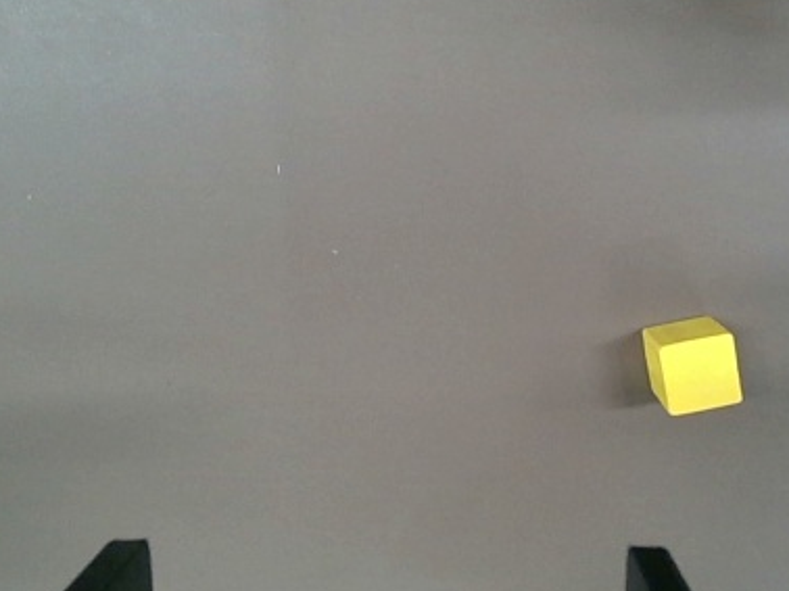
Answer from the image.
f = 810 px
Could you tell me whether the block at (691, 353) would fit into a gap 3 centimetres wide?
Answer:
No.
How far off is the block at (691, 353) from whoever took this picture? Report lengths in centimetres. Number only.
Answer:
52.8
